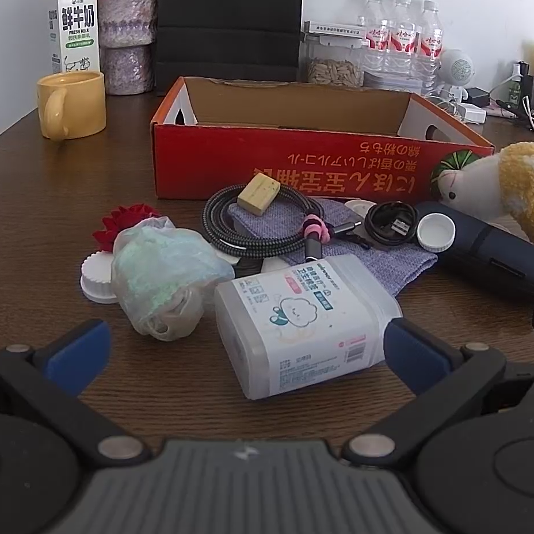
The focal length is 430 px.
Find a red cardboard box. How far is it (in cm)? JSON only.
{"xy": [376, 144], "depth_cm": 36.4}
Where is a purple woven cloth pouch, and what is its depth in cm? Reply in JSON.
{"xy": [395, 267], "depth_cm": 28.0}
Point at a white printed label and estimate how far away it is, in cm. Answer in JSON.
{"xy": [315, 329], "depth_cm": 19.3}
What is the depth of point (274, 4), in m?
0.684
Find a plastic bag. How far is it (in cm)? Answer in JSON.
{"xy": [165, 272], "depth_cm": 21.6}
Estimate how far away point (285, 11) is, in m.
0.687
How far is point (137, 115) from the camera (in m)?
0.634
